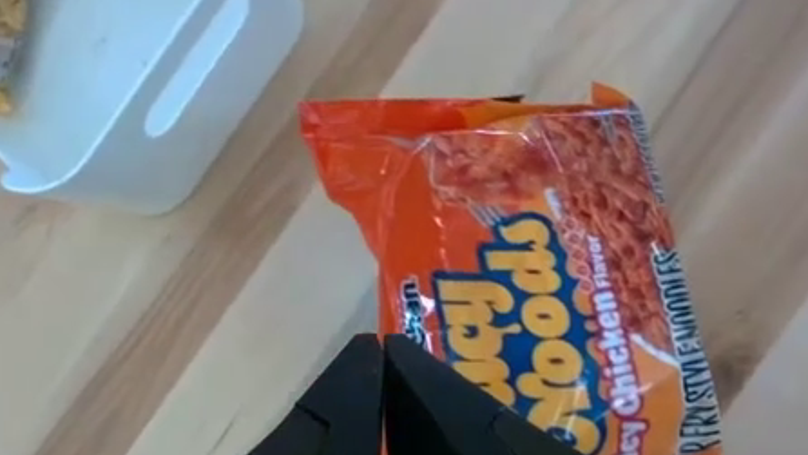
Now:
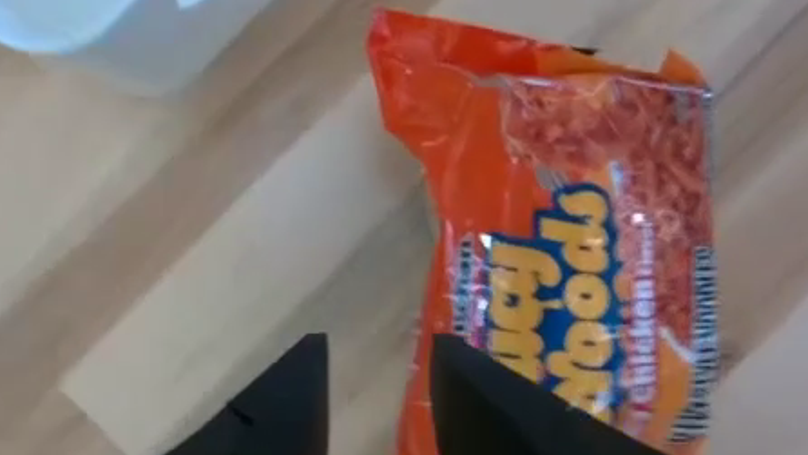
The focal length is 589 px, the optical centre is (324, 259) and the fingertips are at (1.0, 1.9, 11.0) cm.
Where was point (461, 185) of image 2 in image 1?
[397, 235]
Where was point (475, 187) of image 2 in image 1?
[412, 235]
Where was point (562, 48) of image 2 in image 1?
[484, 100]
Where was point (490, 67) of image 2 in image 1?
[419, 130]
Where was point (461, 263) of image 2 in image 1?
[407, 304]
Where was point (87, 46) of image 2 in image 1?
[70, 181]
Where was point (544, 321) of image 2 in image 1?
[506, 346]
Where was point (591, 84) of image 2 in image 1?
[515, 125]
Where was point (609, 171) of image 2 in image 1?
[546, 198]
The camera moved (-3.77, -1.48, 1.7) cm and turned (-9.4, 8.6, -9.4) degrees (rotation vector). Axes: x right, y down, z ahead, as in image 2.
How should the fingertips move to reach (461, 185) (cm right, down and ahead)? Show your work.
In image 1: (397, 235)
Lens distortion: small
Without the rotation = (397, 235) rotated by (9.4, -8.6, 9.4) degrees = (320, 143)
Shift in x = 320 - 461 = -141 px
Pixels from centre = 320 - 324 = -4 px
Depth = (focal length · move right - pixels from centre · move ahead) / shift = (589 · (-3.77) - (-4) · 1.7) / (-141) = (-2220.53 - (-6.8)) / (-141) = -2213.73 / (-141) = 15.7 cm
Right of the camera = (x - centre x) · depth / focal length = (461 - 324) · 15.7 / 589 = 3.7 cm
Down from the camera = (y - centre y) · depth / focal length = (185 - 259) · 15.7 / 589 = -2.0 cm
Offset = (right, down, depth) - fingertips = (3.7, -2.0, 15.7) - (1.0, 1.9, 11.0) = (2.7, -3.9, 4.7) cm
Between the fingers? no
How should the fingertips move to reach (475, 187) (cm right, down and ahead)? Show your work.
In image 1: (412, 235)
Lens distortion: small
Without the rotation = (412, 235) rotated by (9.4, -8.6, 9.4) degrees = (335, 145)
Shift in x = 335 - 475 = -140 px
Pixels from centre = 335 - 324 = 11 px
Depth = (focal length · move right - pixels from centre · move ahead) / shift = (589 · (-3.77) - 11 · 1.7) / (-140) = (-2220.53 - 18.7) / (-140) = -2239.23 / (-140) = 16.0 cm
Right of the camera = (x - centre x) · depth / focal length = (475 - 324) · 16.0 / 589 = 4.1 cm
Down from the camera = (y - centre y) · depth / focal length = (187 - 259) · 16.0 / 589 = -2.0 cm
Offset = (right, down, depth) - fingertips = (4.1, -2.0, 16.0) - (1.0, 1.9, 11.0) = (3.1, -3.9, 5.0) cm
Between the fingers? no
